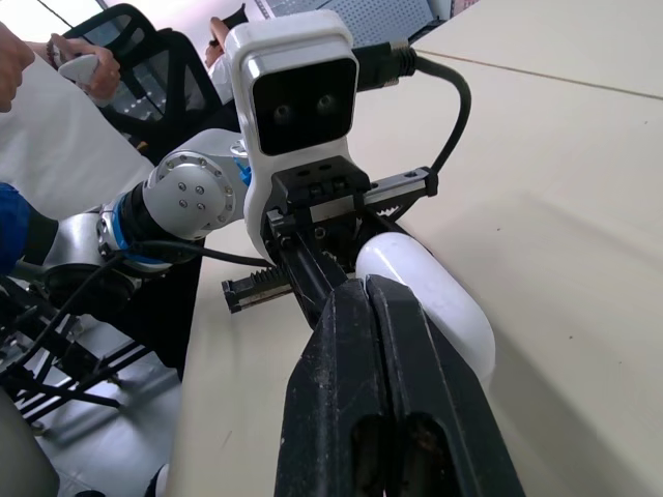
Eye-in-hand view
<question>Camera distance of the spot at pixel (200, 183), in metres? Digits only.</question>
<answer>0.255</answer>
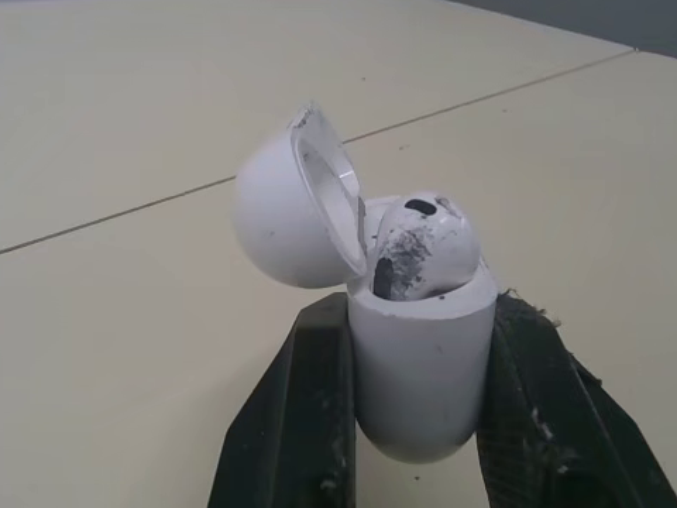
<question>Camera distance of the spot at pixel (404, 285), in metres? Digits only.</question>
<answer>0.070</answer>
